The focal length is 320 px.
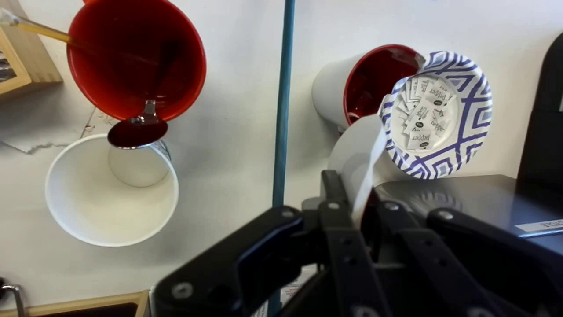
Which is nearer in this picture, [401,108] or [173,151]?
[173,151]

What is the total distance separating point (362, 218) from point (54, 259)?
1.175 ft

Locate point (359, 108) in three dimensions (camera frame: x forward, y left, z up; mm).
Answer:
(372, -87, 60)

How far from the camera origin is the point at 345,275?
0.081 meters

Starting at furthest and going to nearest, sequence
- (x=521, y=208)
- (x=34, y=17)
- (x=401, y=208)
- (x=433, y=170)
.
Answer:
(x=433, y=170)
(x=521, y=208)
(x=34, y=17)
(x=401, y=208)

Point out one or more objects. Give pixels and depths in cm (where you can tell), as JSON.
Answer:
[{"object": "paper cup", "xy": [110, 189], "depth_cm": 30.5}, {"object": "shard", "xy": [354, 151]}, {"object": "blue cable", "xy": [283, 110]}]

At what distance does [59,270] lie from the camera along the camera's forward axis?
0.350 m

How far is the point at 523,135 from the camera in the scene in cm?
46.5

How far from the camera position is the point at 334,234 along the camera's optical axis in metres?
0.101

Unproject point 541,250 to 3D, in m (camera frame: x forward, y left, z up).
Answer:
(0.101, -0.080, -0.028)

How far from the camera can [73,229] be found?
23.7 cm

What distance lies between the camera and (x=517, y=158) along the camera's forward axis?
0.472 meters

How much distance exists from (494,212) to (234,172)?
0.283 metres

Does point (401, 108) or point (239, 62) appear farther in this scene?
point (401, 108)

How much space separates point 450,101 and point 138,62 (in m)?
0.366

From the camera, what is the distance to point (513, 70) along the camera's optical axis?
0.434 metres

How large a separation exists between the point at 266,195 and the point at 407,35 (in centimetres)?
25.5

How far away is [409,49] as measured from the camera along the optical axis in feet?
0.894
